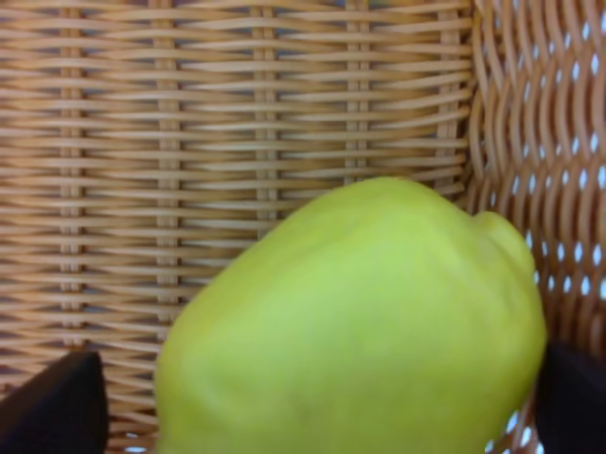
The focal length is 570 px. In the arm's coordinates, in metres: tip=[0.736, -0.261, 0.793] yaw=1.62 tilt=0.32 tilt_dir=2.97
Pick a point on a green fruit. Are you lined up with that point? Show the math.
Green fruit: pixel (377, 328)
Where the gripper would land: (324, 377)
Error right in the image ≈ 0.008 m
Error up in the image ≈ 0.015 m
Image right, in the arm's axes = (cos(yaw), sin(yaw)) = (cos(1.62), sin(1.62)) = (-0.049, 0.999)
Image up, in the arm's axes = (-sin(yaw), cos(yaw)) = (-0.999, -0.049)
Move = error right × image right + error up × image up = 0.008 × (-0.049, 0.999) + 0.015 × (-0.999, -0.049) = (-0.015, 0.007) m
Target = tip + move = (0.736, -0.261) + (-0.015, 0.007) = (0.721, -0.254) m
Distance to move = √((-0.015)² + 0.007²) = 0.017 m
Lined up (within 0.02 m)? 0.017 < 0.02, so yes
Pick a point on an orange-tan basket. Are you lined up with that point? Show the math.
Orange-tan basket: pixel (169, 127)
Where the gripper would land: (324, 377)
Error right in the image ≈ -0.036 m
Error up in the image ≈ 0.055 m
Image right, in the arm's axes = (cos(yaw), sin(yaw)) = (cos(1.62), sin(1.62)) = (-0.049, 0.999)
Image up, in the arm's axes = (-sin(yaw), cos(yaw)) = (-0.999, -0.049)
Move = error right × image right + error up × image up = -0.036 × (-0.049, 0.999) + 0.055 × (-0.999, -0.049) = (-0.053, -0.039) m
Target = tip + move = (0.736, -0.261) + (-0.053, -0.039) = (0.683, -0.300) m
Distance to move = √((-0.053)² + (-0.039)²) = 0.066 m
Lined up (within 0.02 m)? 0.066 ≥ 0.02, so no
